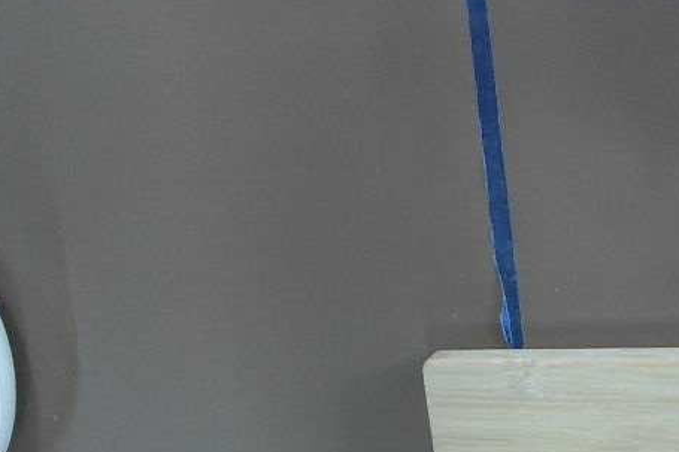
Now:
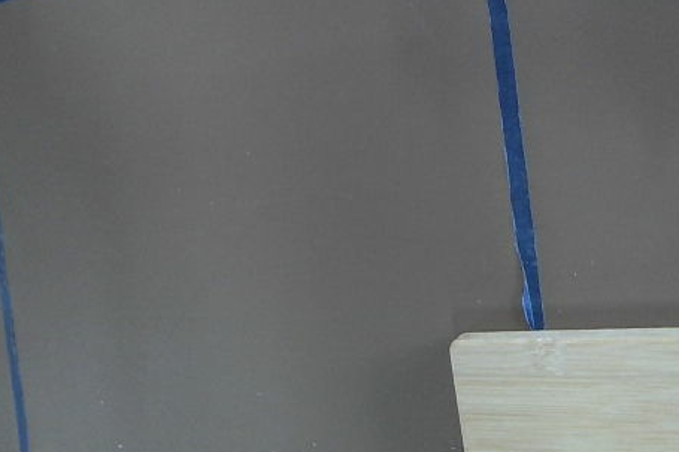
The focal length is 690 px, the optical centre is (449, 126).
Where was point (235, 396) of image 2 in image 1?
[195, 413]
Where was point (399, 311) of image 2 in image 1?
[369, 326]
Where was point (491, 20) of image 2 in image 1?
[470, 17]
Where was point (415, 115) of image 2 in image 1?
[388, 118]
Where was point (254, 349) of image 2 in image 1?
[216, 365]
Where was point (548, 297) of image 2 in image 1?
[528, 314]
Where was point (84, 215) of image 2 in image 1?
[36, 220]
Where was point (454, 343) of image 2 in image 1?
[427, 362]
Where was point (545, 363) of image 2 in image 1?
[524, 385]
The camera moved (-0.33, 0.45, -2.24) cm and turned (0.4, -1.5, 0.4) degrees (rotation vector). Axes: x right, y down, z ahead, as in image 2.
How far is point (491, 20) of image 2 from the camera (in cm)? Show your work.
Match in image 1: (470, 17)
Lens distortion: small
With the camera's turn undone = (470, 17) rotated by (-0.4, 1.5, -0.4) degrees = (487, 22)
Disparity in x = 487 - 491 = -4 px, too small to triangulate
Depth ≈ 34.3 cm
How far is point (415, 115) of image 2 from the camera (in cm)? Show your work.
Match in image 1: (388, 118)
Lens distortion: small
With the camera's turn undone = (388, 118) rotated by (-0.4, 1.5, -0.4) degrees = (406, 123)
Disparity in x = 406 - 415 = -9 px, too small to triangulate
Depth ≈ 36.3 cm
